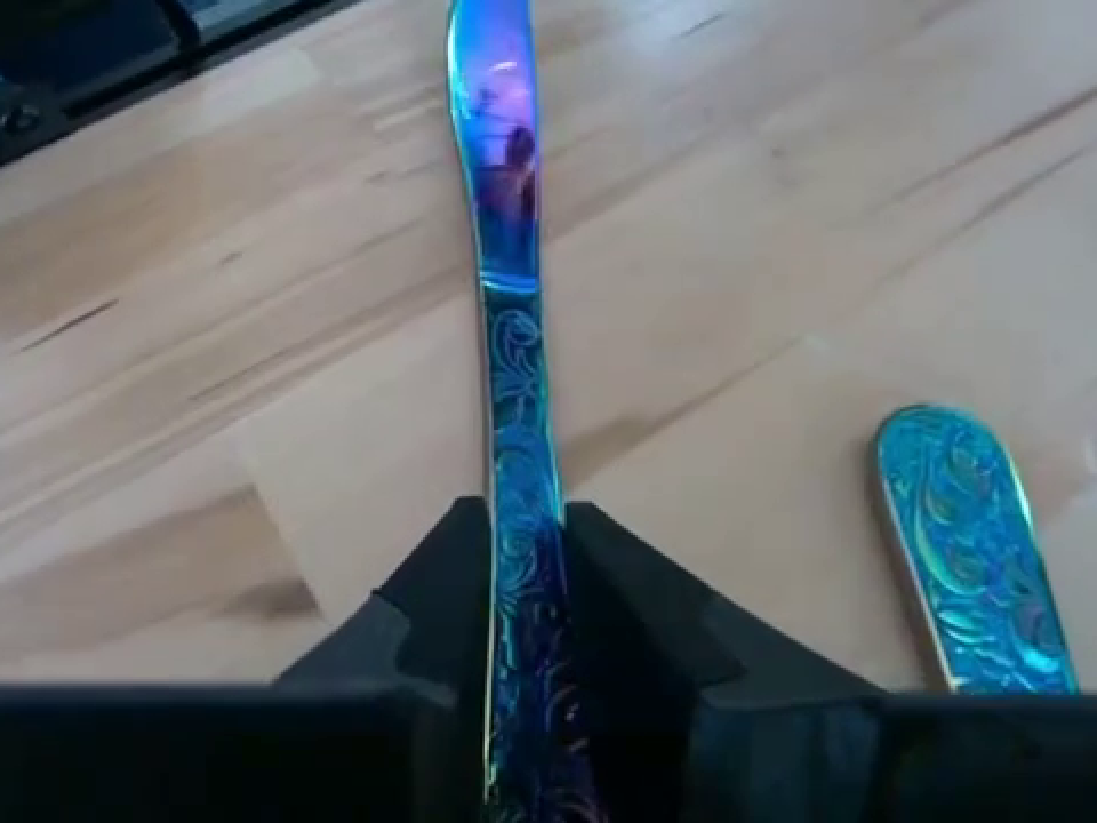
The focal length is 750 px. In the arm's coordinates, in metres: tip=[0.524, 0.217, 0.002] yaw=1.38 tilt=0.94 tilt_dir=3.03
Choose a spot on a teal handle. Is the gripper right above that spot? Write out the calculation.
Teal handle: at (977, 549)
Spot straight below the gripper: (530, 535)
Error right in the picture ≈ 0.062 m
Error up in the picture ≈ -0.005 m
Picture right, in the arm's axes = (cos(yaw), sin(yaw)) = (cos(1.38), sin(1.38)) = (0.190, 0.982)
Picture up, in the arm's axes = (-sin(yaw), cos(yaw)) = (-0.982, 0.190)
Move = error right × picture right + error up × picture up = 0.062 × (0.190, 0.982) + (-0.005) × (-0.982, 0.190) = (0.017, 0.060) m
Goal = tip + move = (0.524, 0.217) + (0.017, 0.060) = (0.541, 0.277) m
Length of the move = √(0.017² + 0.060²) = 0.062 m
Lined up (within 0.02 m)? 0.062 ≥ 0.02, so no
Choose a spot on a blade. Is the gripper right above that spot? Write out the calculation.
Blade: at (497, 94)
Spot straight below the gripper: (530, 535)
Error right in the picture ≈ -0.002 m
Error up in the picture ≈ 0.098 m
Picture right, in the arm's axes = (cos(yaw), sin(yaw)) = (cos(1.38), sin(1.38)) = (0.190, 0.982)
Picture up, in the arm's axes = (-sin(yaw), cos(yaw)) = (-0.982, 0.190)
Move = error right × picture right + error up × picture up = -0.002 × (0.190, 0.982) + 0.098 × (-0.982, 0.190) = (-0.097, 0.017) m
Goal = tip + move = (0.524, 0.217) + (-0.097, 0.017) = (0.427, 0.234) m
Length of the move = √((-0.097)² + 0.017²) = 0.098 m
Lined up (within 0.02 m)? 0.098 ≥ 0.02, so no
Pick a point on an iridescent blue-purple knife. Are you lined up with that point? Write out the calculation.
Iridescent blue-purple knife: at (506, 275)
Spot straight below the gripper: (530, 535)
Error right in the picture ≈ -0.001 m
Error up in the picture ≈ 0.050 m
Picture right, in the arm's axes = (cos(yaw), sin(yaw)) = (cos(1.38), sin(1.38)) = (0.190, 0.982)
Picture up, in the arm's axes = (-sin(yaw), cos(yaw)) = (-0.982, 0.190)
Move = error right × picture right + error up × picture up = -0.001 × (0.190, 0.982) + 0.050 × (-0.982, 0.190) = (-0.049, 0.009) m
Goal = tip + move = (0.524, 0.217) + (-0.049, 0.009) = (0.475, 0.226) m
Length of the move = √((-0.049)² + 0.009²) = 0.050 m
Lined up (within 0.02 m)? 0.050 ≥ 0.02, so no
